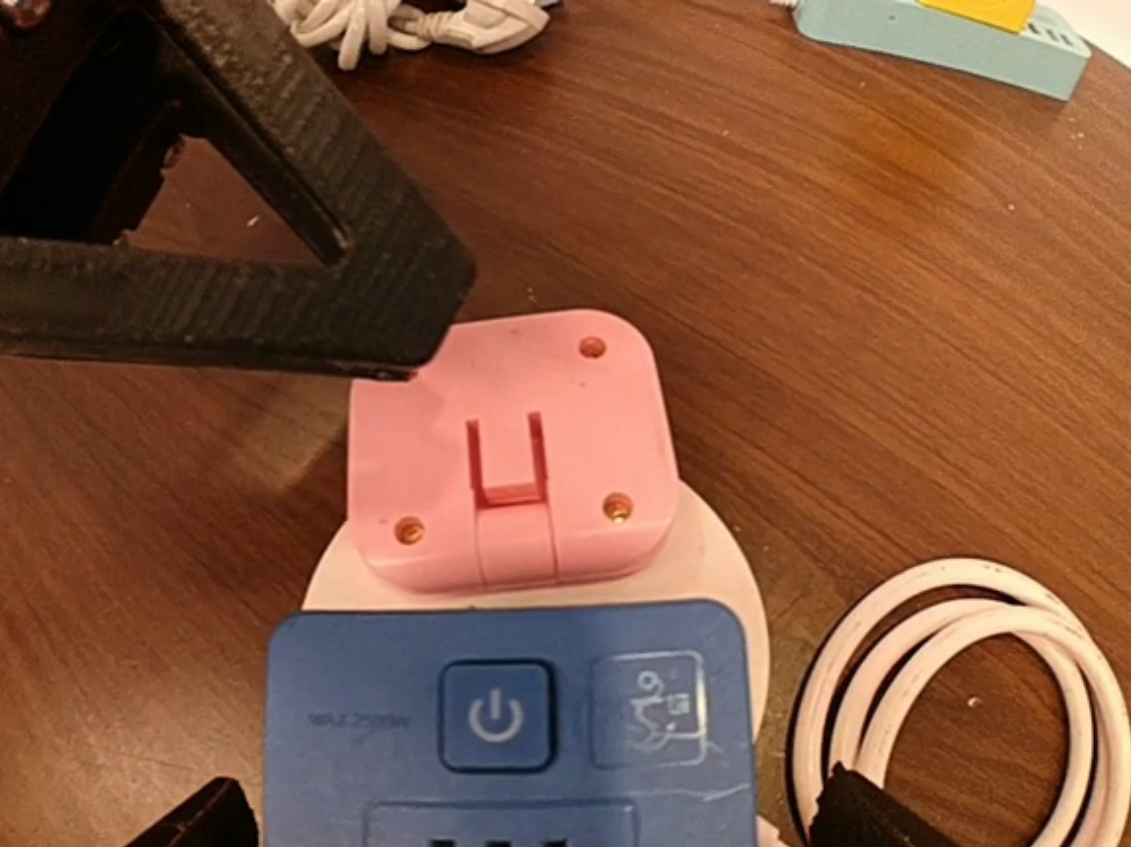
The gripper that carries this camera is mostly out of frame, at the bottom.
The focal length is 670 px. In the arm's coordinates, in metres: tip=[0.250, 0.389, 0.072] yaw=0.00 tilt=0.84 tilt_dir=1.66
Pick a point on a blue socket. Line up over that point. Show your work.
Blue socket: at (506, 790)
Where the gripper would land: (535, 828)
Error right in the image ~ 0.000 m
Error up in the image ~ 0.008 m
Image right, in the arm's axes = (cos(yaw), sin(yaw)) = (cos(0.00), sin(0.00)) = (1.000, 0.000)
Image up, in the arm's axes = (-sin(yaw), cos(yaw)) = (0.000, 1.000)
Move = error right * image right + error up * image up = 0.000 * (1.000, 0.000) + 0.008 * (0.000, 1.000) = (0.000, 0.008) m
Goal = tip + move = (0.250, 0.389) + (0.000, 0.008) = (0.250, 0.397) m
Length of the move = sqrt(0.000**2 + 0.008**2) = 0.008 m
Lined up before the move (within 0.02 m)? 0.008 < 0.02, so yes
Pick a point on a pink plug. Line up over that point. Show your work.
Pink plug: at (506, 445)
Where the gripper would land: (535, 828)
Error right in the image ~ -0.006 m
Error up in the image ~ 0.071 m
Image right, in the arm's axes = (cos(yaw), sin(yaw)) = (cos(0.00), sin(0.00)) = (1.000, 0.000)
Image up, in the arm's axes = (-sin(yaw), cos(yaw)) = (0.000, 1.000)
Move = error right * image right + error up * image up = -0.006 * (1.000, 0.000) + 0.071 * (0.000, 1.000) = (-0.006, 0.071) m
Goal = tip + move = (0.250, 0.389) + (-0.006, 0.071) = (0.244, 0.460) m
Length of the move = sqrt((-0.006)**2 + 0.071**2) = 0.071 m
Lined up before the move (within 0.02 m)? 0.071 >= 0.02, so no
